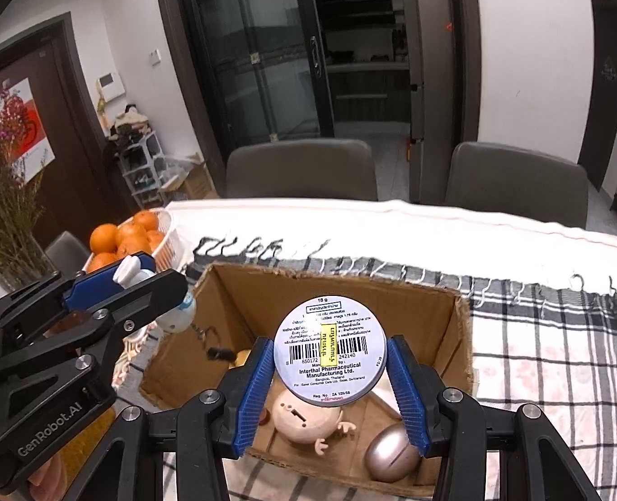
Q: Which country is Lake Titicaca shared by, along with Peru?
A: Bolivia
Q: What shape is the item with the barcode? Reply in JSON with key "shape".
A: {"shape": "round"}
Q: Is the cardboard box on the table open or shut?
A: Open
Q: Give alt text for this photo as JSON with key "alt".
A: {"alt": "Robot gripper holding a labelled item above a cardboard box on a dining table"}
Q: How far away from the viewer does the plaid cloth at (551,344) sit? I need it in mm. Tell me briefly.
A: Roughly 252 millimeters.
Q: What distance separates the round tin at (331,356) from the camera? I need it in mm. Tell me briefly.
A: Depth: 108 millimeters.
